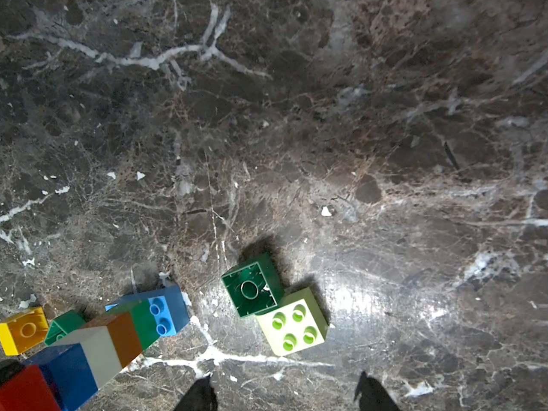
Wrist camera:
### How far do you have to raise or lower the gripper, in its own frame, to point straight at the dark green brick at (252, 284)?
1.5 in down

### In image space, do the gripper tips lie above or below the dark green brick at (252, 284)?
below

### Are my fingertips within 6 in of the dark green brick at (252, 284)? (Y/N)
Y

